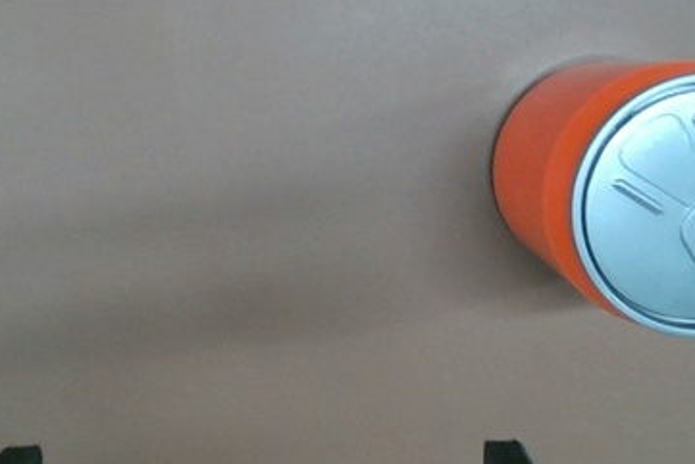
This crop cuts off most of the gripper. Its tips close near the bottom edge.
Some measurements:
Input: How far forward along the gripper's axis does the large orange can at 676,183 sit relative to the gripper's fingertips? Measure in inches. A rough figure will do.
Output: 12 in forward.
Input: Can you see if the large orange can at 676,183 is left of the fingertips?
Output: no
